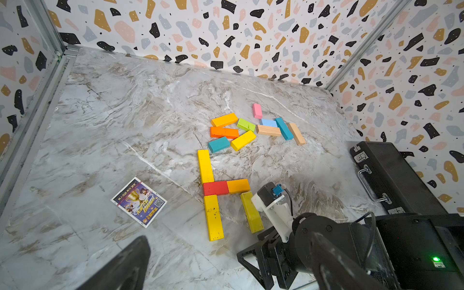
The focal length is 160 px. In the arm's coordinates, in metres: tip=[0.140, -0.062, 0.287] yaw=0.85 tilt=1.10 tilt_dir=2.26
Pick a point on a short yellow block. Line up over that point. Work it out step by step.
Short yellow block: at (211, 206)
Going straight down, the gripper lands at: (184, 263)
Gap right in the image ≈ 0.044 m
Gap up in the image ≈ 0.103 m
Image right, in the arm's axes = (cos(yaw), sin(yaw)) = (cos(0.85), sin(0.85)) = (0.660, 0.751)
Image up, in the arm's axes = (-sin(yaw), cos(yaw)) = (-0.751, 0.660)
Move = gap right × image right + gap up × image up = 0.044 × (0.660, 0.751) + 0.103 × (-0.751, 0.660) = (-0.048, 0.101) m
Goal = tip + move = (0.140, -0.062) + (-0.048, 0.101) = (0.092, 0.039) m
Distance to move = √((-0.048)² + 0.101²) = 0.112 m
Already lined up (within 0.02 m)? 0.112 ≥ 0.02, so no
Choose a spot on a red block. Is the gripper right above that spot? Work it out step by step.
Red block: at (216, 187)
Going straight down, the gripper lands at: (184, 263)
Gap right in the image ≈ 0.053 m
Gap up in the image ≈ 0.145 m
Image right, in the arm's axes = (cos(yaw), sin(yaw)) = (cos(0.85), sin(0.85)) = (0.660, 0.751)
Image up, in the arm's axes = (-sin(yaw), cos(yaw)) = (-0.751, 0.660)
Move = gap right × image right + gap up × image up = 0.053 × (0.660, 0.751) + 0.145 × (-0.751, 0.660) = (-0.074, 0.136) m
Goal = tip + move = (0.140, -0.062) + (-0.074, 0.136) = (0.066, 0.074) m
Distance to move = √((-0.074)² + 0.136²) = 0.155 m
Lined up (within 0.02 m)? 0.155 ≥ 0.02, so no
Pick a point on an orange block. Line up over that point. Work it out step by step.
Orange block: at (218, 132)
Going straight down, the gripper lands at: (184, 263)
Gap right in the image ≈ 0.050 m
Gap up in the image ≈ 0.310 m
Image right, in the arm's axes = (cos(yaw), sin(yaw)) = (cos(0.85), sin(0.85)) = (0.660, 0.751)
Image up, in the arm's axes = (-sin(yaw), cos(yaw)) = (-0.751, 0.660)
Move = gap right × image right + gap up × image up = 0.050 × (0.660, 0.751) + 0.310 × (-0.751, 0.660) = (-0.200, 0.242) m
Goal = tip + move = (0.140, -0.062) + (-0.200, 0.242) = (-0.060, 0.180) m
Distance to move = √((-0.200)² + 0.242²) = 0.314 m
Already lined up (within 0.02 m)? 0.314 ≥ 0.02, so no
